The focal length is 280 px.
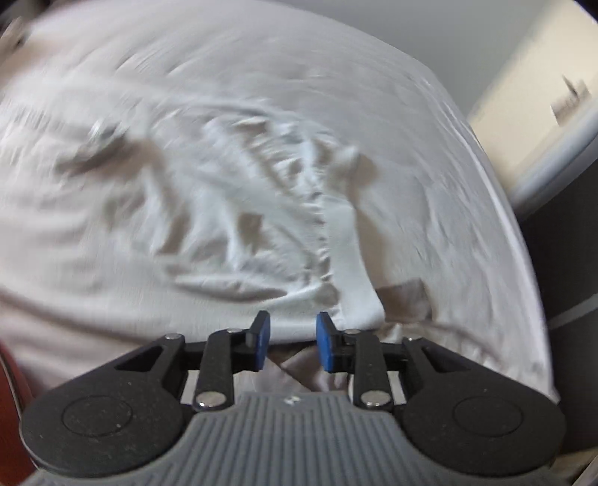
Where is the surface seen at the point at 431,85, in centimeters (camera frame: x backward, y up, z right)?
(-68.2, 50.7, 42.8)

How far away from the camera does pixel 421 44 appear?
1.38 metres

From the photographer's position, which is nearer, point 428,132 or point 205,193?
point 205,193

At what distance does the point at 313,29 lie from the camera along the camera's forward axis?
1.963 feet

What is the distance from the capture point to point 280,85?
14.45 inches

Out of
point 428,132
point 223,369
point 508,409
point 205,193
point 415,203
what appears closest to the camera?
point 508,409

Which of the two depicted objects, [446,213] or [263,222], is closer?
[263,222]

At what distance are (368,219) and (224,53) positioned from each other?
37.0 centimetres

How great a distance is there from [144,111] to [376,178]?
0.949ft

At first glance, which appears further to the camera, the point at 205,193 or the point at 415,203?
the point at 415,203

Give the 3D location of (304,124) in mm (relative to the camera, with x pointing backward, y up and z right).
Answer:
(-331, 158, 13)

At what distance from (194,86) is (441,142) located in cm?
44.3

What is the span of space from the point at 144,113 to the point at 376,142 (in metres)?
0.31

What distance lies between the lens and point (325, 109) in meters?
0.37

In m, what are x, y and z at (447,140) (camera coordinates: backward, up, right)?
(-0.480, 0.222, 0.313)

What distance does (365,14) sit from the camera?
129.4 cm

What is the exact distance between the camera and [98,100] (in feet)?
0.83

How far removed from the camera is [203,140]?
0.27 m

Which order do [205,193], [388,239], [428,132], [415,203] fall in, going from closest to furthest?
1. [205,193]
2. [388,239]
3. [415,203]
4. [428,132]

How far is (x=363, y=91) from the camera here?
450 mm

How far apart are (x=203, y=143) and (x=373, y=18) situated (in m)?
1.85

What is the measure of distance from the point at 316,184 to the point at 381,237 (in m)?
0.09

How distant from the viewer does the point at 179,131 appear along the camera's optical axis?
262 millimetres
